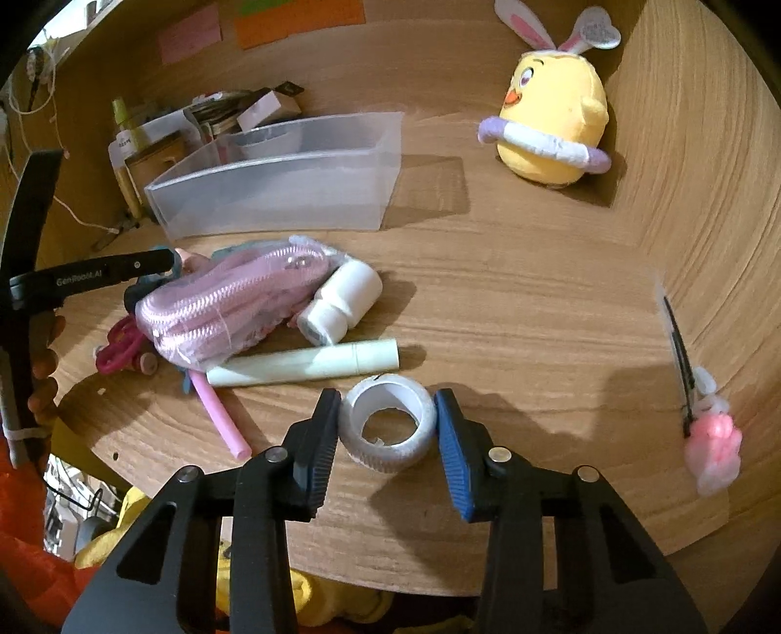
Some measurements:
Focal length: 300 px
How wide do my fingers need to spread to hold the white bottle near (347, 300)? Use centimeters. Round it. That'd be about 3 cm.
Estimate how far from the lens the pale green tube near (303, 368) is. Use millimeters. Roughly 148 mm from the viewpoint.
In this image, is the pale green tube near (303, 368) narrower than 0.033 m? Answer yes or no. Yes.
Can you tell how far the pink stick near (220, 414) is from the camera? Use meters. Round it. About 0.13 m from the camera.
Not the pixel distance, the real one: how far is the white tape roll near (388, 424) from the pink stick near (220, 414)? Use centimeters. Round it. I get 9 cm.
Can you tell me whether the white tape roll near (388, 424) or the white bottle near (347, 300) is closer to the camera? The white tape roll.
